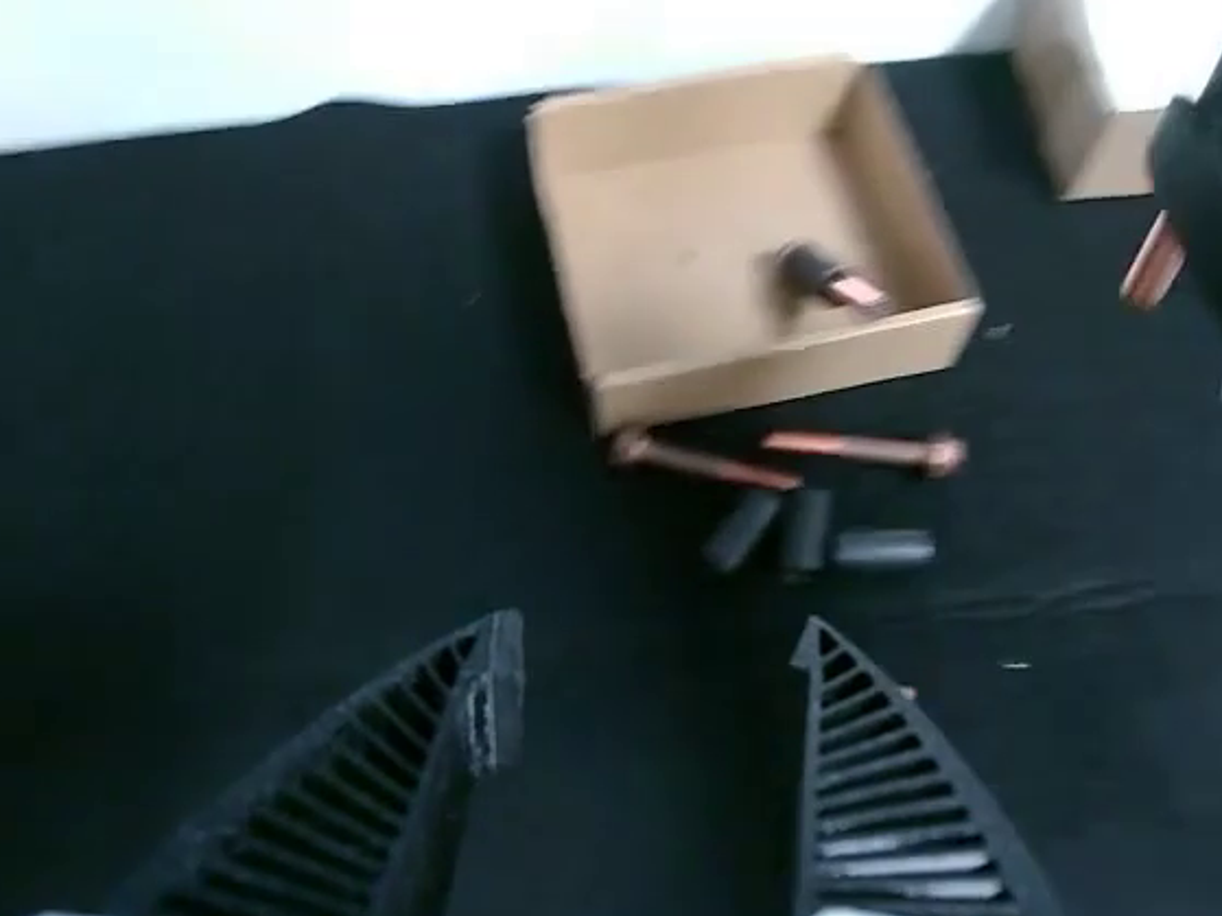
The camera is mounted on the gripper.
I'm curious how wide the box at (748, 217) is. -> Best guess: 16.1 cm.
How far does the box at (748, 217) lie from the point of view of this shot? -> It's 45.2 cm away.
